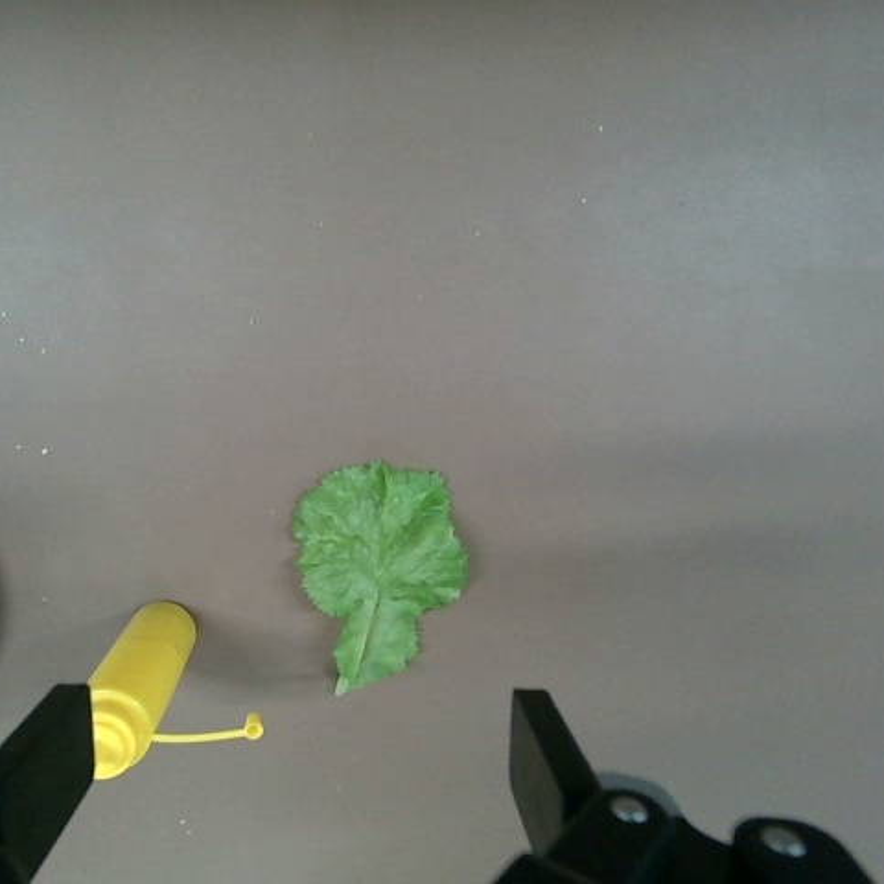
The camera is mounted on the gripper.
1. am i left of the leaf at x=382, y=557
yes
2. Is the fingertip distance to the yellow squeeze bottle at x=137, y=676 shorter than 21in?
yes
3. How far ahead, along the approach direction, is the leaf at x=382, y=557 from the gripper fingers? Answer in a sentence.
The forward distance from the fingertips along the approach axis to the leaf at x=382, y=557 is 12.9in.
